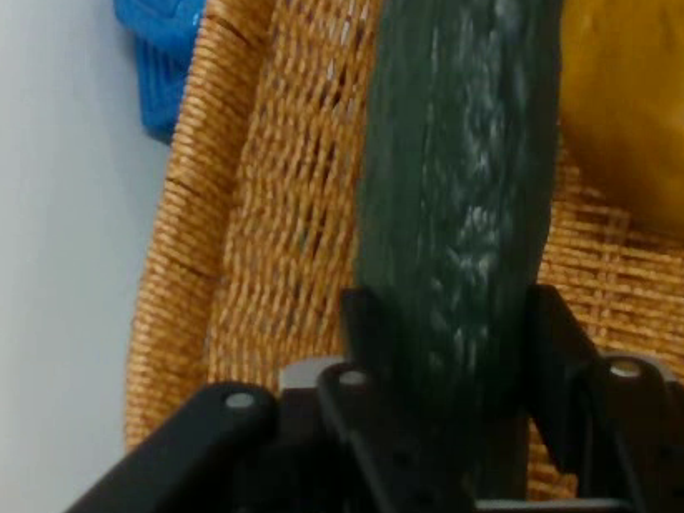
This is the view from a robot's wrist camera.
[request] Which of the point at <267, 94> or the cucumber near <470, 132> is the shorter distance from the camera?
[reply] The cucumber near <470, 132>
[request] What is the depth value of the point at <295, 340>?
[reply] 0.293 m
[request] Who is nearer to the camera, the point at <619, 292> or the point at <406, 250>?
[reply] The point at <406, 250>
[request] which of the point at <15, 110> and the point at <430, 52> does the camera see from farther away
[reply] The point at <15, 110>
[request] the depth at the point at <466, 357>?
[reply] 0.180 m
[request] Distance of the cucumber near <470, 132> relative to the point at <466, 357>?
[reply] 0.040 m
